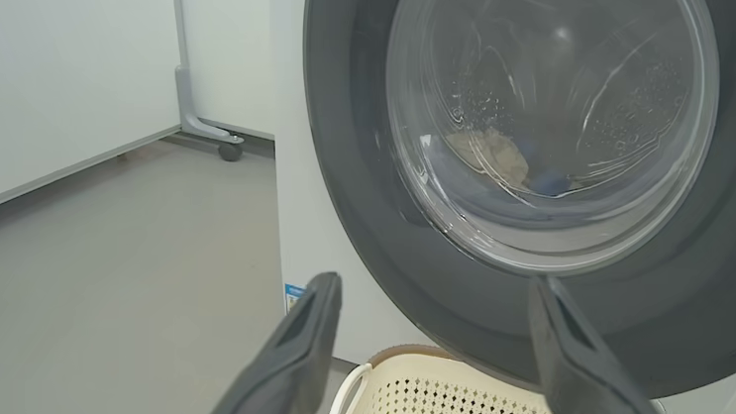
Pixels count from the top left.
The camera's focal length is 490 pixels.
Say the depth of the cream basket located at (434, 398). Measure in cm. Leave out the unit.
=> 61.8
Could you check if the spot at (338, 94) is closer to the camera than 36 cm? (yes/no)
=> No
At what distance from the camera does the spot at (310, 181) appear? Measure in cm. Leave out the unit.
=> 61.4
